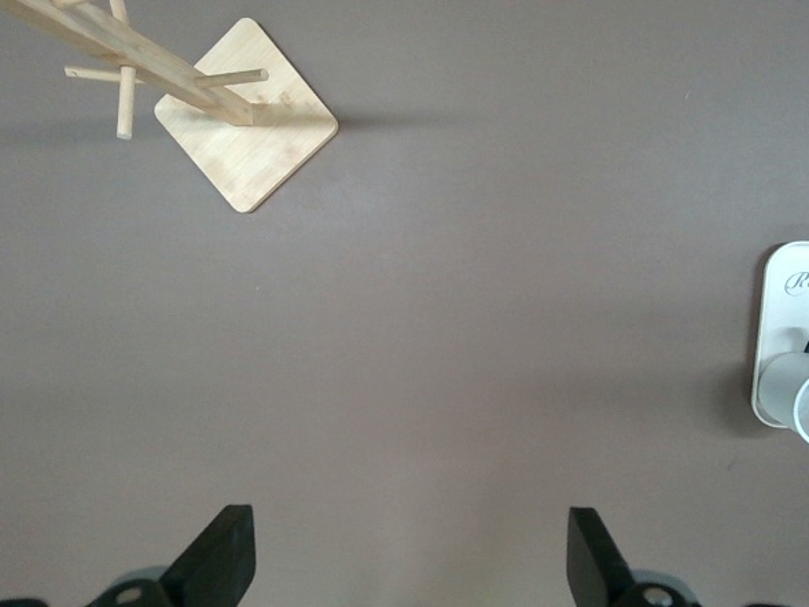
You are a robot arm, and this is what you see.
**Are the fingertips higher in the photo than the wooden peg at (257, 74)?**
No

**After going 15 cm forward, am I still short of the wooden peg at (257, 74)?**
Yes

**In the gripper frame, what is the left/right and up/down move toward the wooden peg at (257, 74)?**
Left 14.9 cm, up 25.8 cm

